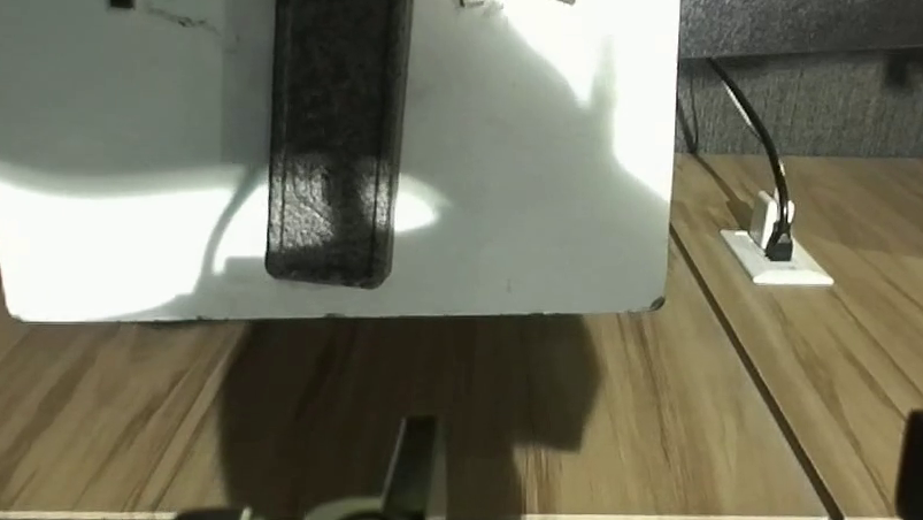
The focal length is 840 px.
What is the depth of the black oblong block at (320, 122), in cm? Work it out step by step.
Real span ~ 5.6 cm
Edges: (271, 120), (403, 128)
Apparent span = sqrt((403 - 271)**2 + (128 - 120)**2) = 132 px
Depth = focal length * real span / apparent span = 840 * 5.6 / 132 = 35.6 cm
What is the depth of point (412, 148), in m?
0.36
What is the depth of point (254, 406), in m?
0.65
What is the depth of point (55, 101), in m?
0.36
